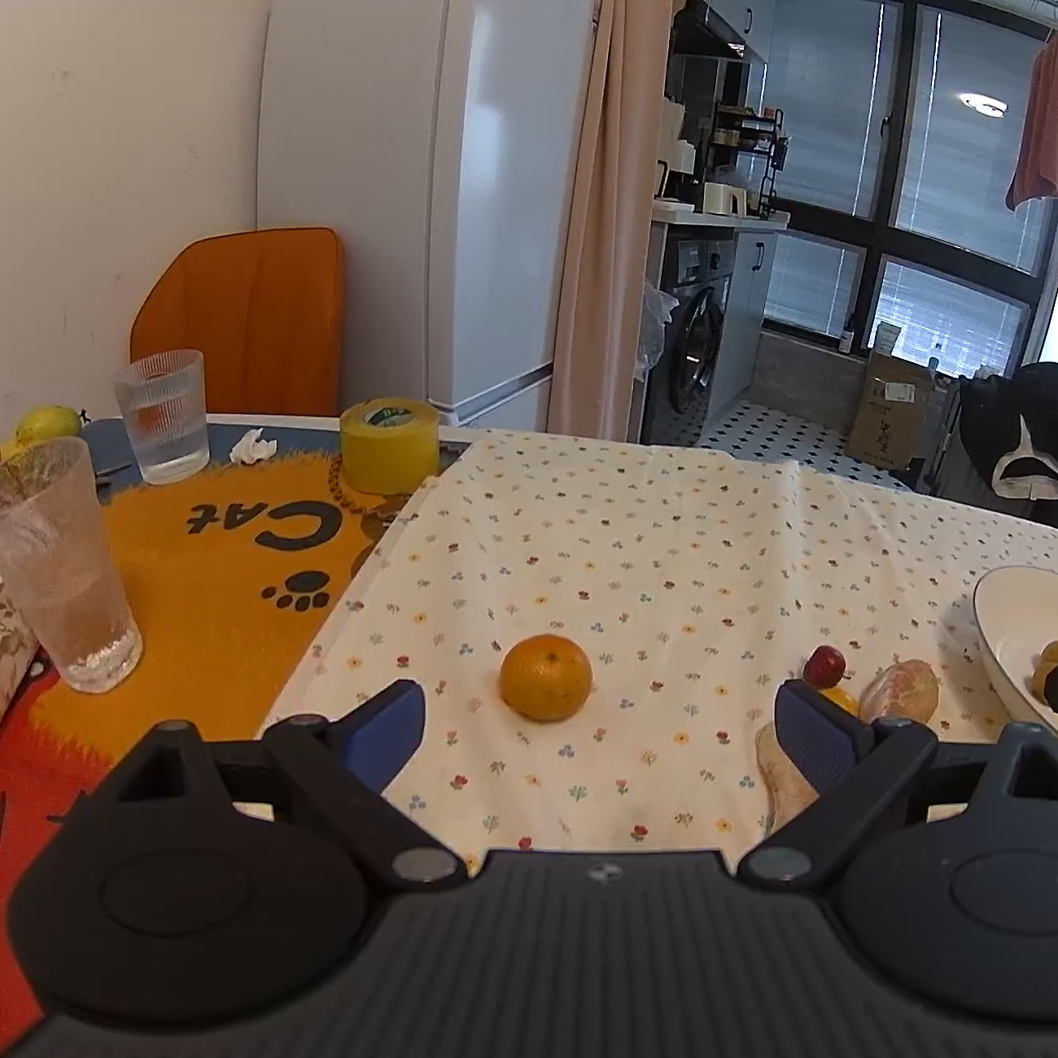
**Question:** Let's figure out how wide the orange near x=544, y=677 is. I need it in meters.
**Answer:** Around 0.044m

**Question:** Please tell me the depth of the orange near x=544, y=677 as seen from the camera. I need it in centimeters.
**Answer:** Around 27.1cm

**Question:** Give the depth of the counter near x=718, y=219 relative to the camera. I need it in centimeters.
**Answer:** Around 164.6cm

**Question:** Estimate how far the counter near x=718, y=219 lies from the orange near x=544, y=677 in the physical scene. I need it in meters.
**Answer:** Around 1.774m

